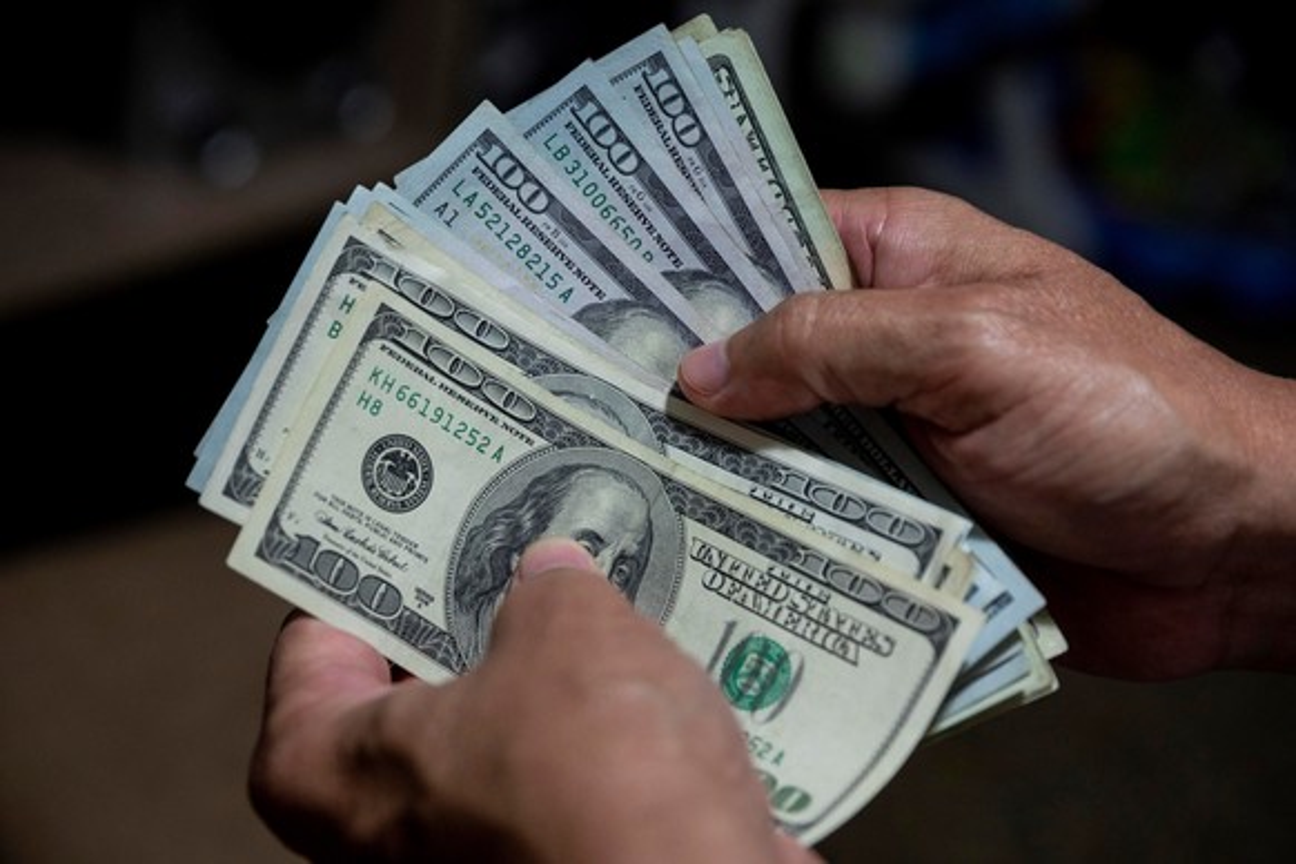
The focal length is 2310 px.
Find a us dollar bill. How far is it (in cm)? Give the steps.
Position in the image: (658, 533)
Endpoints: (297, 426), (938, 707)
Span in pixels = √((938 - 297)² + (707 - 426)²) = 700 px
Actual span ≈ 14.3 cm
Depth = focal length × actual span / span in pixels = 2310 × 14.3 / 700 = 47.2 cm
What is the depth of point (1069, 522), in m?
0.472
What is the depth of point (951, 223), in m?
0.510
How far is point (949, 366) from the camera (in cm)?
45.4
